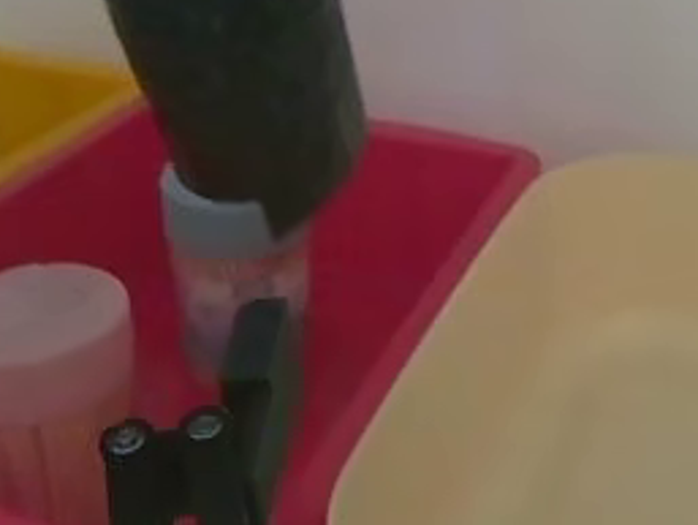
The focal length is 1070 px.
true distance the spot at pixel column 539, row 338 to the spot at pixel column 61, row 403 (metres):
0.182
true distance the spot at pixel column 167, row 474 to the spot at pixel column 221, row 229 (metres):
0.209
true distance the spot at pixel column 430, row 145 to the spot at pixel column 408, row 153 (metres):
0.010
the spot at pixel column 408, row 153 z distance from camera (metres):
0.426
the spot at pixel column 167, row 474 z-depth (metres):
0.154
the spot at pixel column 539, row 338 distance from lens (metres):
0.405
